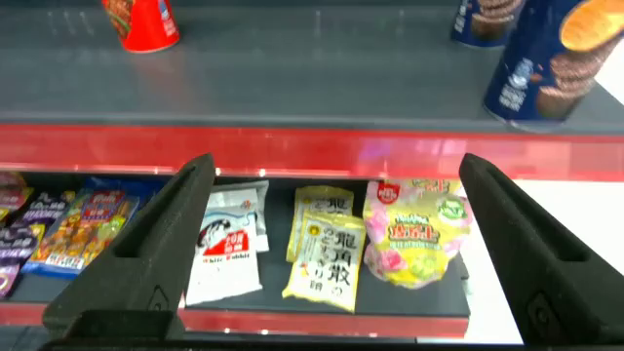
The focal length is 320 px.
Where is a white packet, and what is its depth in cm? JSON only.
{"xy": [224, 271], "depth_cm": 59.9}
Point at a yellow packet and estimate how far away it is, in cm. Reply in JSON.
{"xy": [326, 266], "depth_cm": 60.3}
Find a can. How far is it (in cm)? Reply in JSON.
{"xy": [141, 18], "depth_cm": 33.7}
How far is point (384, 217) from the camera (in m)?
0.529
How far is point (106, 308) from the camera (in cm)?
6.5
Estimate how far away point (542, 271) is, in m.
0.079
